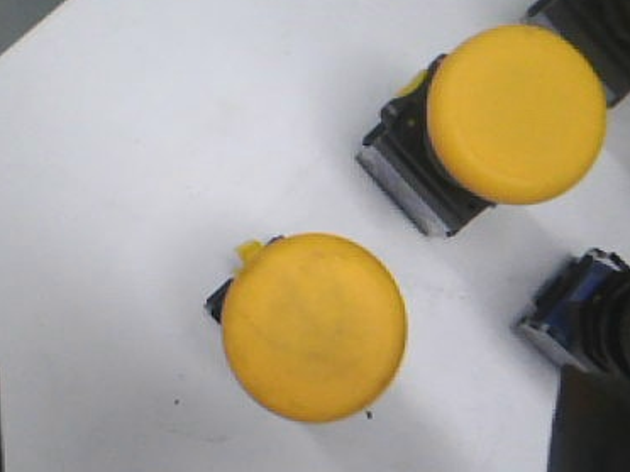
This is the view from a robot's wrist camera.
Query: Could you check if the spot at pixel (586, 400) is closer to the camera than 200 millimetres?
Result: yes
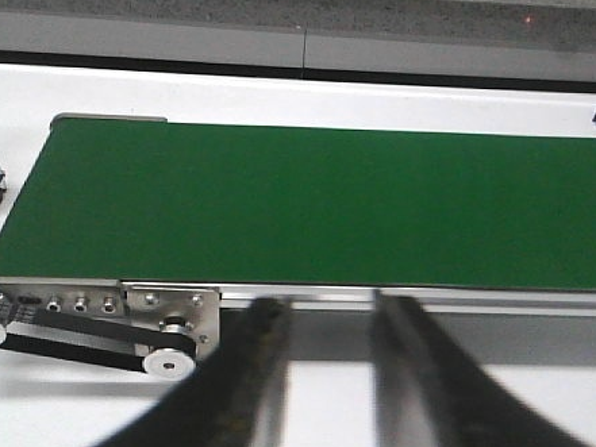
Query: Could you check if the spot at pixel (115, 242) is closer to the camera than 200 millimetres?
Result: no
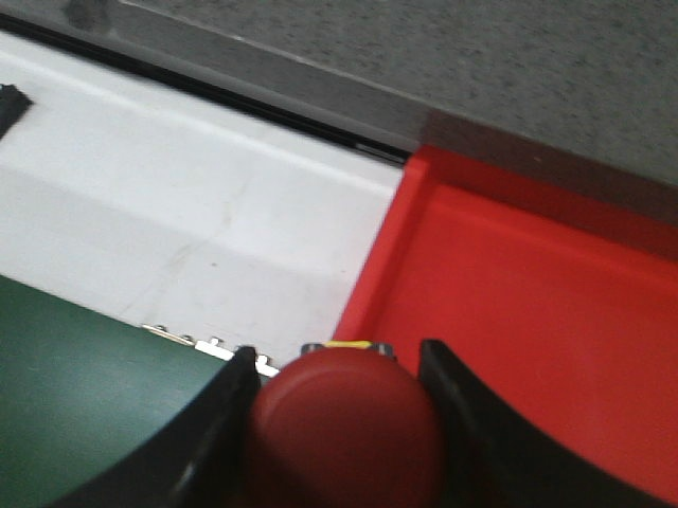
Query: Could you check if the spot at pixel (604, 336) is closer to the camera than 200 millimetres?
Result: no
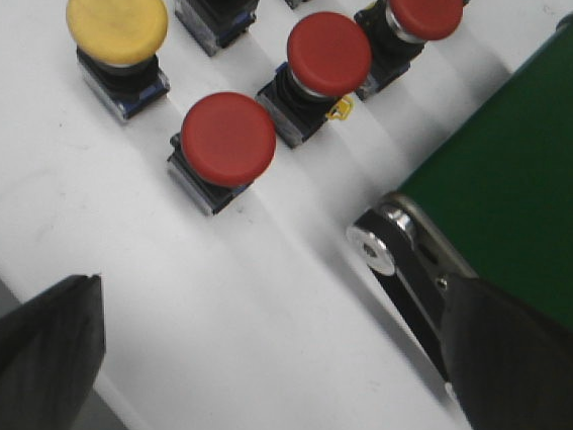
Query: Could you check if the spot at pixel (116, 136) is closer to the camera than 100 millimetres?
Result: no
